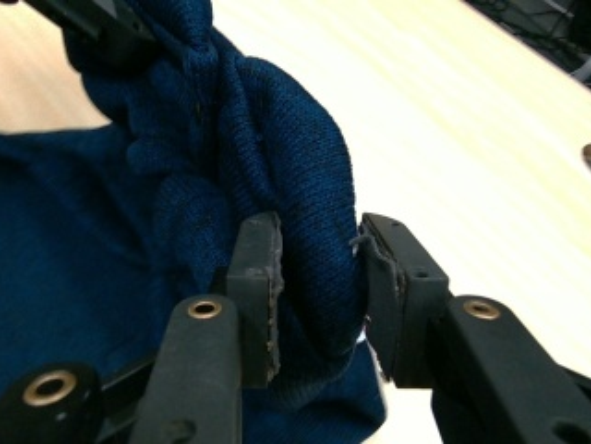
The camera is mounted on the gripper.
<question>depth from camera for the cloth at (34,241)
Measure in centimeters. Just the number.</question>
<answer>18.4</answer>
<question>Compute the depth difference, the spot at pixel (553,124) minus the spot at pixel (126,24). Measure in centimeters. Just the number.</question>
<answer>22.3</answer>
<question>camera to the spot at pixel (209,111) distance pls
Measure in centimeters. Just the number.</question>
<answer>11.0</answer>
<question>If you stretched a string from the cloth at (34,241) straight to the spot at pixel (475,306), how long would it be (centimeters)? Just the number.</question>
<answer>19.2</answer>
